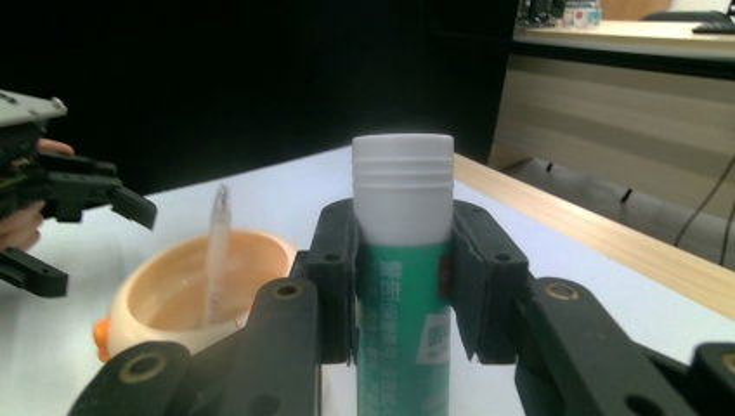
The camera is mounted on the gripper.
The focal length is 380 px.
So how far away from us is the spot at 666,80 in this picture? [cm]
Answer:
116.7
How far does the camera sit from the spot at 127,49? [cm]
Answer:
72.8
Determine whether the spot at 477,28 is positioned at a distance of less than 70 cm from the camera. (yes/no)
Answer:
No.
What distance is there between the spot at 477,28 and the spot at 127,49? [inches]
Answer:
38.6
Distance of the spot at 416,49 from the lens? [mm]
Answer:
1132
